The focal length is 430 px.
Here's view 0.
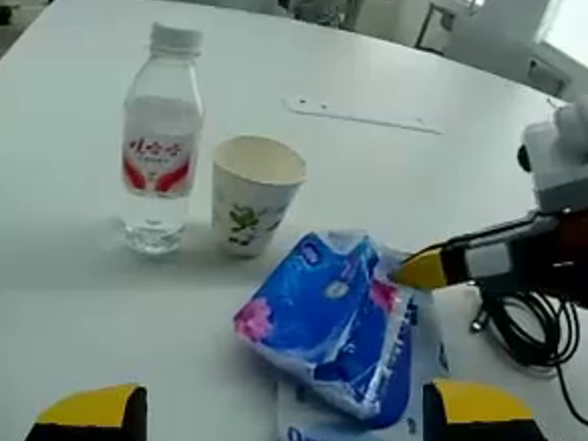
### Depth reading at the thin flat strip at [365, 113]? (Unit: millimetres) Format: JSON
{"estimate_mm": 666}

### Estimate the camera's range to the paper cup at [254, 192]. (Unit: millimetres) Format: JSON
{"estimate_mm": 300}

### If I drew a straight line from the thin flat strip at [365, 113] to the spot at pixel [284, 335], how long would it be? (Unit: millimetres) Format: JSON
{"estimate_mm": 487}

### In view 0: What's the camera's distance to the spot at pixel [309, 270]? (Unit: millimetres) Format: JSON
{"estimate_mm": 312}

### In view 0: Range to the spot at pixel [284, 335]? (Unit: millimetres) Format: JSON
{"estimate_mm": 262}

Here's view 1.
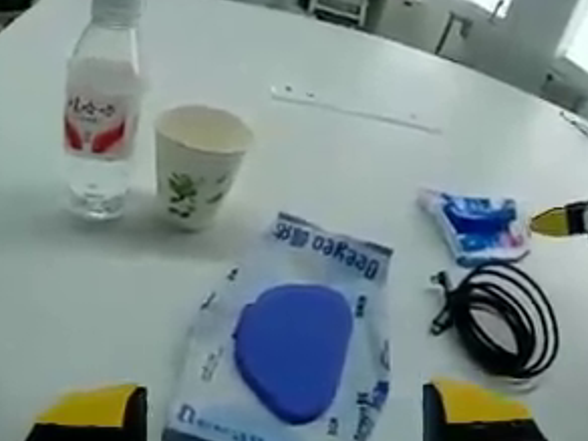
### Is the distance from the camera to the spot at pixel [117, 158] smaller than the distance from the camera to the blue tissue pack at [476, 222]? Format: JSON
{"estimate": true}

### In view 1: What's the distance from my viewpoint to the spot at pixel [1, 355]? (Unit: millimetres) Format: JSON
{"estimate_mm": 200}

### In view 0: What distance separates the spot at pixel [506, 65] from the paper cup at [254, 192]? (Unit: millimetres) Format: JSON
{"estimate_mm": 2038}

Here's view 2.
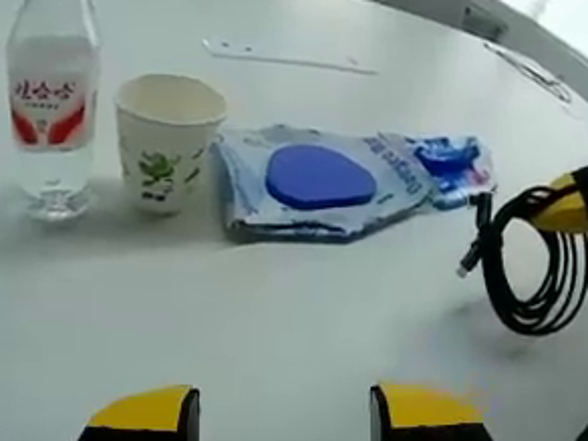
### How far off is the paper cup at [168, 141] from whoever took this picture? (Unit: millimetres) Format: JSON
{"estimate_mm": 244}

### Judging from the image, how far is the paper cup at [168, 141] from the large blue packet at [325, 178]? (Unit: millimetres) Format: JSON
{"estimate_mm": 160}

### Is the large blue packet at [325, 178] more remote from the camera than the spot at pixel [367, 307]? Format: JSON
{"estimate": true}

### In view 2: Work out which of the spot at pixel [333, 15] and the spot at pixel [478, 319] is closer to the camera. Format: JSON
{"estimate": "spot at pixel [478, 319]"}

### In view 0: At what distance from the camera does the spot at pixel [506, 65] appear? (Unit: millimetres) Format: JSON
{"estimate_mm": 1844}

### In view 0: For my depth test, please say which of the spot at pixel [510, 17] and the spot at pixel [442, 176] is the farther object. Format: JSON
{"estimate": "spot at pixel [510, 17]"}

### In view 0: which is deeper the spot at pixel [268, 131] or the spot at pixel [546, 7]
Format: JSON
{"estimate": "spot at pixel [546, 7]"}

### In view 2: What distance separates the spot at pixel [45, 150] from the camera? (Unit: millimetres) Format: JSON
{"estimate_mm": 212}

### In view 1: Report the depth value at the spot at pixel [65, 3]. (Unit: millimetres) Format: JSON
{"estimate_mm": 690}

